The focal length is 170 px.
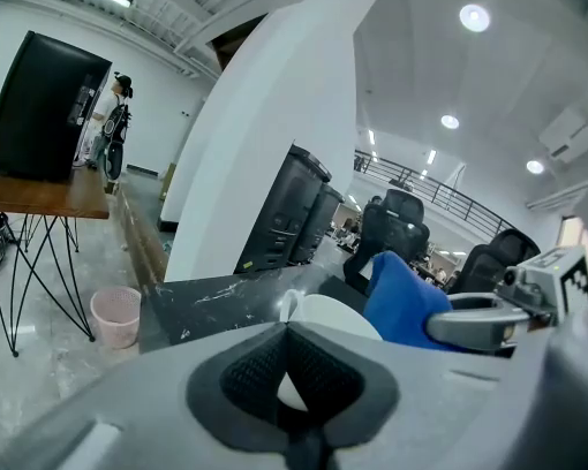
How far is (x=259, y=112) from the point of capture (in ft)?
1.685

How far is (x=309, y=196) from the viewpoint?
1326 mm

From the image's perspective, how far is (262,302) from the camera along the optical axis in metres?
0.241

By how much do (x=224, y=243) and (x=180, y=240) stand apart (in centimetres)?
20.9

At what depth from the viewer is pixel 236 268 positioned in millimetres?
1076

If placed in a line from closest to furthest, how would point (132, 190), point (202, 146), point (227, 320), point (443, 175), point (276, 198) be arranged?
point (227, 320) < point (276, 198) < point (202, 146) < point (132, 190) < point (443, 175)

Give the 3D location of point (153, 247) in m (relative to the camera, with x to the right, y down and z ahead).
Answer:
(-1.050, 0.085, 1.086)

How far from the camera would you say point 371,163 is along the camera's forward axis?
5976mm

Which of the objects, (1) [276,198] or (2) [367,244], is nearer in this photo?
(1) [276,198]

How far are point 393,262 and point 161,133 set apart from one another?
177.29 inches

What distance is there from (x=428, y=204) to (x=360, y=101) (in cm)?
409.4

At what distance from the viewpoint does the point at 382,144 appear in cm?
569.3

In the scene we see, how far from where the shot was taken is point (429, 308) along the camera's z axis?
0.131 m

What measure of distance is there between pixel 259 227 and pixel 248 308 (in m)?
0.908

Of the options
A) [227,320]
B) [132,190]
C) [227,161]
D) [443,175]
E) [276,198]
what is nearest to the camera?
[227,320]

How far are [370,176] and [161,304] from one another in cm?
676.3

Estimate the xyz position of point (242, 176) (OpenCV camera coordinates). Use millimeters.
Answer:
(-185, -213, 599)

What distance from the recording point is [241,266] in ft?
3.635

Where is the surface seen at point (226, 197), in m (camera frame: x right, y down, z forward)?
(-0.239, -0.135, 0.588)

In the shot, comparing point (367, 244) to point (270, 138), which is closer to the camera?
point (270, 138)

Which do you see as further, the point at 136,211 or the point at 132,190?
the point at 132,190

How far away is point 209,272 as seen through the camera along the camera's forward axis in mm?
693

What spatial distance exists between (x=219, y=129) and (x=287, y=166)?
505 mm
